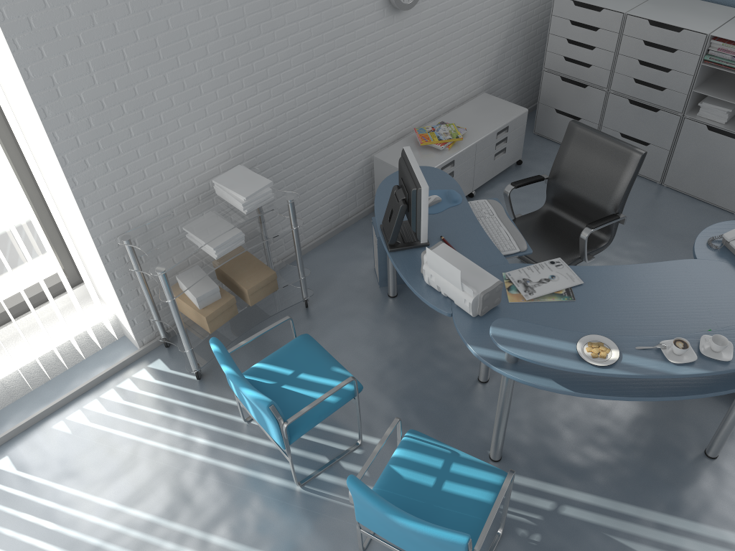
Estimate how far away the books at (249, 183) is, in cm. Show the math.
Edge pixels: (239, 199), (269, 179)
Actual size ≈ 19.4 cm
Size in the image = √((269 - 239)² + (199 - 179)²) = 36 px
Focal length ≈ 640 px
Distance = focal length · actual size / size in the image = 640 · 19.4 / 36 = 344.9 cm
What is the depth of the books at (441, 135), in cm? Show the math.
Edge pixels: (416, 136), (459, 131)
Actual size ≈ 30.3 cm
Size in the image = √((459 - 416)² + (136 - 131)²) = 43 px
Distance = focal length · actual size / size in the image = 640 · 30.3 / 43 = 451.0 cm
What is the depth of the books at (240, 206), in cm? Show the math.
Edge pixels: (218, 196), (274, 194)
Actual size ≈ 30.2 cm
Size in the image = √((274 - 218)² + (196 - 194)²) = 56 px
Distance = focal length · actual size / size in the image = 640 · 30.2 / 56 = 345.1 cm
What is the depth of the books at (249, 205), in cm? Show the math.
Edge pixels: (217, 194), (274, 194)
Actual size ≈ 30.8 cm
Size in the image = 274 - 217 = 57 px
Distance = focal length · actual size / size in the image = 640 · 30.8 / 57 = 345.8 cm
